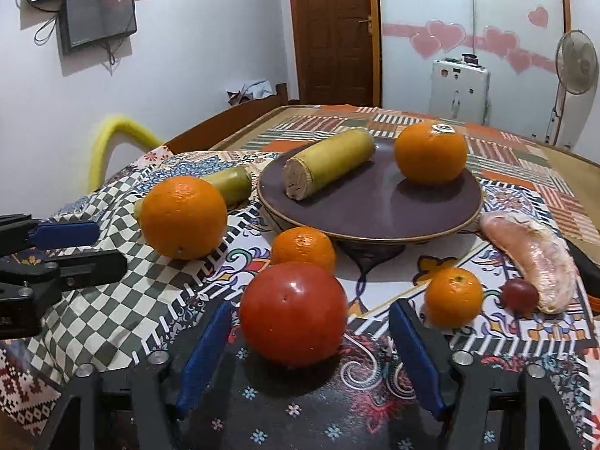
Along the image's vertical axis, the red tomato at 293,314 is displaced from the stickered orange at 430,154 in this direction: down.
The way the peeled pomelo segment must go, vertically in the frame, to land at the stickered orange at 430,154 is up.
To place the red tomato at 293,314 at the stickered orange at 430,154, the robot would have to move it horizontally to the right in the image.
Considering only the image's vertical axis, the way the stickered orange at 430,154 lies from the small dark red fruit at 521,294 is up.
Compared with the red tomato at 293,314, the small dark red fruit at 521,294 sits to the right in the photo.
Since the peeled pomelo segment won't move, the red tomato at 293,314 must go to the right in the image to meet it.
